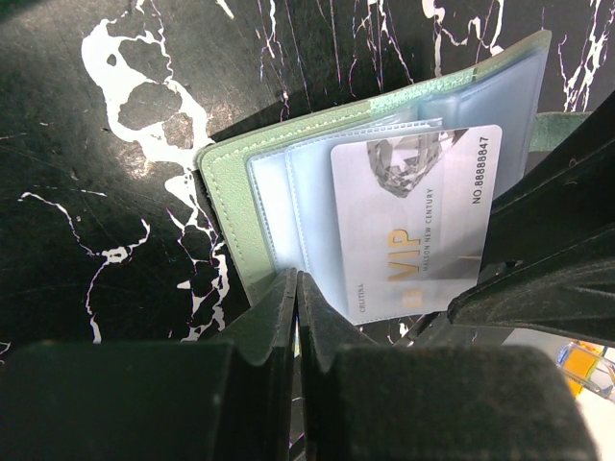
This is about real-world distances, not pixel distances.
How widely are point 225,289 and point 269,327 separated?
0.179 ft

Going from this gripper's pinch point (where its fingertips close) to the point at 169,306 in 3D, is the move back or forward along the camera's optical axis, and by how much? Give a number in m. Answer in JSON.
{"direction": "back", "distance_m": 0.024}

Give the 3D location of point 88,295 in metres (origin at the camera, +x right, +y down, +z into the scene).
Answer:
(-0.061, 0.018, 0.108)

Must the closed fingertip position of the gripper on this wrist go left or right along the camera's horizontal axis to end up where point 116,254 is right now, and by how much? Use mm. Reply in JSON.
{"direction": "left", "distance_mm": 52}

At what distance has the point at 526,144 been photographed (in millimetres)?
158

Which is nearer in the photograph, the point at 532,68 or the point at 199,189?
the point at 199,189

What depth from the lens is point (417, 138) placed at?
11.9cm

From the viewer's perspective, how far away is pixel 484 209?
0.134 metres

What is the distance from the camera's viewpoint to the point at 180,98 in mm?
105

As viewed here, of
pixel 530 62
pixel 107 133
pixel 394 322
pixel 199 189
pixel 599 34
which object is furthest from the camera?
pixel 599 34

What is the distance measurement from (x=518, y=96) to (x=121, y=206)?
14.7cm

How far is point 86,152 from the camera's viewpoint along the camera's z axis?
0.096 m

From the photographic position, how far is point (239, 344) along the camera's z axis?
0.076 metres

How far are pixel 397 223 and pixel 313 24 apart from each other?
7.4 cm

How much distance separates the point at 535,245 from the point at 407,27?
10.2cm

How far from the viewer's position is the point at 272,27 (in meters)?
0.116

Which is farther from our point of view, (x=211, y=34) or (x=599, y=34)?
(x=599, y=34)

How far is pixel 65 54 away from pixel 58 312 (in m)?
0.067

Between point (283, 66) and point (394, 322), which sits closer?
point (283, 66)

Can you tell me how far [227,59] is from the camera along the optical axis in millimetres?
110

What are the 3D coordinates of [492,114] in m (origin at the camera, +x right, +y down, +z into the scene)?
(0.073, -0.045, 0.142)

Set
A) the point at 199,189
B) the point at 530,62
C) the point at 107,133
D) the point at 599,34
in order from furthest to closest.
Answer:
the point at 599,34
the point at 530,62
the point at 199,189
the point at 107,133

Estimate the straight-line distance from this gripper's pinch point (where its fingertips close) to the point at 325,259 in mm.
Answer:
14

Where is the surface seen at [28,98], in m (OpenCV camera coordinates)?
(-0.062, -0.031, 0.085)

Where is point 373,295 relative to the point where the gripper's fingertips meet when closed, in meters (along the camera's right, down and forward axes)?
(0.033, 0.008, 0.012)

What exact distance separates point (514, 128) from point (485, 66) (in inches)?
1.18

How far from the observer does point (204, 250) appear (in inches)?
4.99
